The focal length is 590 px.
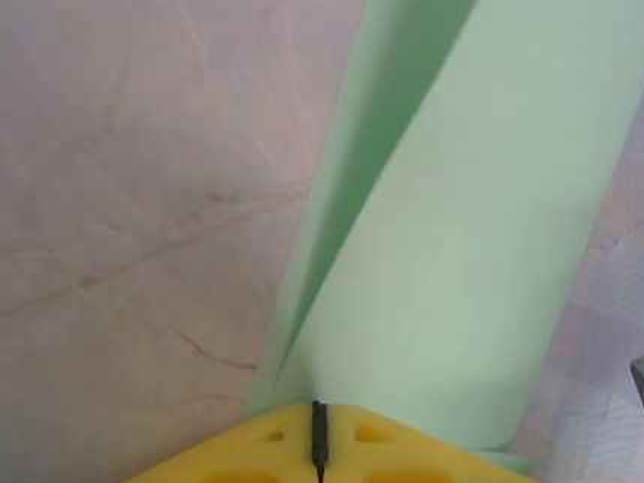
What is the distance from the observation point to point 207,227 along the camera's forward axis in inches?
2.82

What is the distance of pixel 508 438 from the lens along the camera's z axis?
157 millimetres

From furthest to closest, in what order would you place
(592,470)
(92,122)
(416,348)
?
1. (592,470)
2. (416,348)
3. (92,122)

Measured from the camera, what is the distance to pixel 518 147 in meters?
0.116

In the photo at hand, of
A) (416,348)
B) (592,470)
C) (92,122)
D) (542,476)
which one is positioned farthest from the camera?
(592,470)

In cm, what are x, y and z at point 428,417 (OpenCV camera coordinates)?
(2.2, 3.6, 12.2)

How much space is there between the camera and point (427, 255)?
4.12 inches

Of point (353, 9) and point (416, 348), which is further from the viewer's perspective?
point (416, 348)

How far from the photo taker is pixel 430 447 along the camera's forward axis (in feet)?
0.246

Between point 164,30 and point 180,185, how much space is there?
0.017 meters

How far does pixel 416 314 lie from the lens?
0.351 feet

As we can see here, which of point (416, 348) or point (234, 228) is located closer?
point (234, 228)

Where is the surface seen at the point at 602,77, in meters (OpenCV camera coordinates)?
(0.064, -0.038, 0.133)

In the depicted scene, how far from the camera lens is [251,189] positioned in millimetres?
75

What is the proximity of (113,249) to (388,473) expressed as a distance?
0.041 metres

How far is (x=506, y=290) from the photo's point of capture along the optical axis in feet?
0.423

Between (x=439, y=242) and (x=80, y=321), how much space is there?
0.064 meters

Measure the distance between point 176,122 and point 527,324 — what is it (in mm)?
107

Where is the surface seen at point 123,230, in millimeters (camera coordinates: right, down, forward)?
(-22, -1, 64)

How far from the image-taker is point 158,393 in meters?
0.073

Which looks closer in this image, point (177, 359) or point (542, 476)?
point (177, 359)

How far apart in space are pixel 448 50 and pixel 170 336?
62mm
